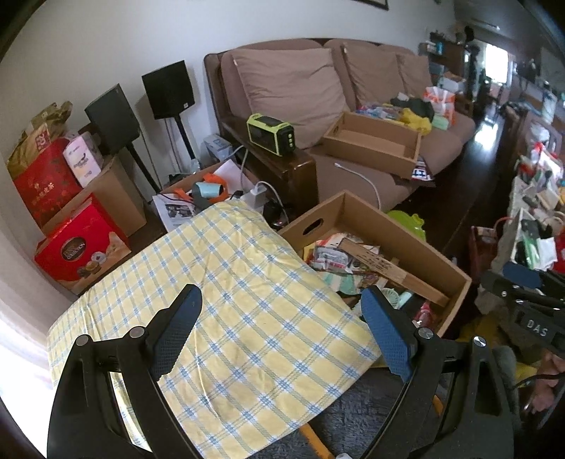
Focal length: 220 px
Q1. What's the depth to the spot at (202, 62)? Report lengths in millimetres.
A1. Somewhere near 797 millimetres.

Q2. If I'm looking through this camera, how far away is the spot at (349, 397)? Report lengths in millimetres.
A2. Roughly 186 millimetres.

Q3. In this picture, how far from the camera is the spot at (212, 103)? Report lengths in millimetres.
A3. It's 949 millimetres away.

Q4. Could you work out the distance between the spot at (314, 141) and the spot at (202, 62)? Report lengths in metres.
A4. 0.696 metres or so.

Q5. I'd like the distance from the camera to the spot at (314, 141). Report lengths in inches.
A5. Close to 35.1 inches.

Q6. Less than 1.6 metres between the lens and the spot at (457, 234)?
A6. yes

